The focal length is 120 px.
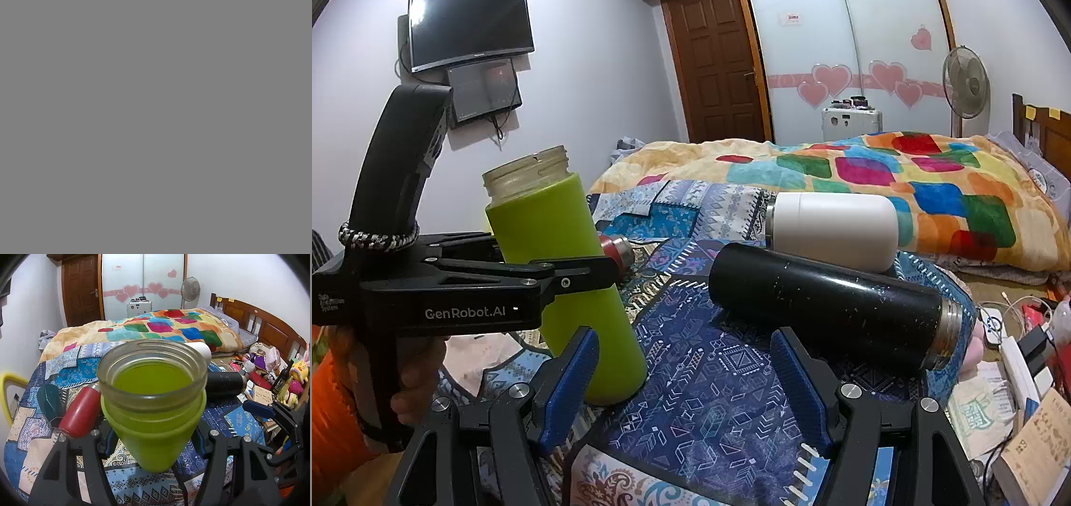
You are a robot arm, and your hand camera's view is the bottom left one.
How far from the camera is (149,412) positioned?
43 mm

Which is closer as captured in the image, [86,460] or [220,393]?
[86,460]

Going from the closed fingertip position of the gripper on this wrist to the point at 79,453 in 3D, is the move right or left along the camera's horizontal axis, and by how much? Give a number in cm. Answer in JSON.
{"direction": "left", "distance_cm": 5.1}

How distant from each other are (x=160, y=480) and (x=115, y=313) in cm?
216.3

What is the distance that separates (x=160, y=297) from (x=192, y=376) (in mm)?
2239

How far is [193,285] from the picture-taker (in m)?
1.306

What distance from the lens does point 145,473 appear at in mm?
142

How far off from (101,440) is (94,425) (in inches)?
6.74

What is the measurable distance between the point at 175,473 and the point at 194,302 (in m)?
2.218

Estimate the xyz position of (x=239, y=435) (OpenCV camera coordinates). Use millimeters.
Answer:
(175, 117, 183)

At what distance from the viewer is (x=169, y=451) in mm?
67

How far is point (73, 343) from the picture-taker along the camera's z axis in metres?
0.522

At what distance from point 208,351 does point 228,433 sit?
0.719 feet

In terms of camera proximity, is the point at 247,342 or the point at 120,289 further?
the point at 120,289

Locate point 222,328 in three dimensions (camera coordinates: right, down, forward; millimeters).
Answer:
(582, -437, 846)

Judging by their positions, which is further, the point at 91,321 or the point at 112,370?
the point at 91,321

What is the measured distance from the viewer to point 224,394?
0.777 feet

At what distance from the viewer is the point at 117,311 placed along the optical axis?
172.1 centimetres

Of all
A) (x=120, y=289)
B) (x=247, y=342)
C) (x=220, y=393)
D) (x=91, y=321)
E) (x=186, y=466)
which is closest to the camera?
(x=186, y=466)

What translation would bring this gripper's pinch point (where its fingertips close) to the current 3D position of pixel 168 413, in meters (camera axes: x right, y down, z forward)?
(0.006, -0.021, -0.085)

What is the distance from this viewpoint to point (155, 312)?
3.286 feet

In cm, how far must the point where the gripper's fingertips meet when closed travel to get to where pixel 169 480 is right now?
12.3

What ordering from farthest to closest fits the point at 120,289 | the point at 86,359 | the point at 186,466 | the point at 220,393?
the point at 120,289, the point at 86,359, the point at 220,393, the point at 186,466

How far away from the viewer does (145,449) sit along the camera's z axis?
59 millimetres

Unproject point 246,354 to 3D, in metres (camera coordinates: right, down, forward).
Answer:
(0.784, -0.207, 0.786)

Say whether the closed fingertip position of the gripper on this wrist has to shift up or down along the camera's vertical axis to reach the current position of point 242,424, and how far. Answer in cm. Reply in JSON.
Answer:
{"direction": "down", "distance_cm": 6.8}

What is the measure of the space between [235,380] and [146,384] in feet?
0.783
